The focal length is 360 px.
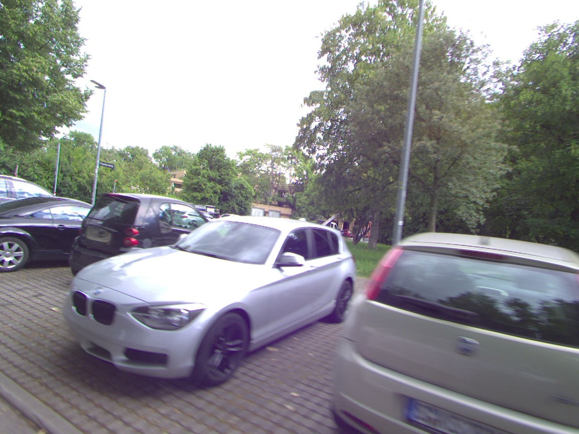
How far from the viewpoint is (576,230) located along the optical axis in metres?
15.6

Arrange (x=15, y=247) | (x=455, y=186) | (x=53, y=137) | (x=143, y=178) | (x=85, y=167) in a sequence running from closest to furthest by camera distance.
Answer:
(x=15, y=247) < (x=455, y=186) < (x=53, y=137) < (x=85, y=167) < (x=143, y=178)

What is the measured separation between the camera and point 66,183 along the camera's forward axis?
32.9m

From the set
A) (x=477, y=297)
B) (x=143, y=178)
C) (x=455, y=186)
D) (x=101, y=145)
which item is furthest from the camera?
(x=143, y=178)

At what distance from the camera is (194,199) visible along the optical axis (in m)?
45.9

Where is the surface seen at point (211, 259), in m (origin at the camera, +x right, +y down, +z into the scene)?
(-0.81, 0.43, 3.66)

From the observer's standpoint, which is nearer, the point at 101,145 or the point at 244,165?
the point at 101,145

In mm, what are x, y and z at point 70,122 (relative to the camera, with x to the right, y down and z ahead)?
(-7702, -3213, 12564)

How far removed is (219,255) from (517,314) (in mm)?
2910

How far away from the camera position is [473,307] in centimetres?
314

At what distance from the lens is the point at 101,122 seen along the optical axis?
1645 centimetres

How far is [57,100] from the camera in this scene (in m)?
12.0

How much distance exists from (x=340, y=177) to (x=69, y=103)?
16059 millimetres

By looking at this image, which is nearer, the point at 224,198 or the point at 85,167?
the point at 85,167

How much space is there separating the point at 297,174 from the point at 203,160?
89.4 feet

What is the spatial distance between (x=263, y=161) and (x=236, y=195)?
27921 millimetres

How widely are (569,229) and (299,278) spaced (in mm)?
17403

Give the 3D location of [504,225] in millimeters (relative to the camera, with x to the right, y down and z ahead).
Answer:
(20693, 781, 34518)

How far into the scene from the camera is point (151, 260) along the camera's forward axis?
3.58 meters

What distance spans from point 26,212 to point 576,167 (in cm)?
1823

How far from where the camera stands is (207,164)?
1832 inches

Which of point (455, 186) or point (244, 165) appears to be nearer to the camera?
point (455, 186)

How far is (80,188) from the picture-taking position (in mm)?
34158
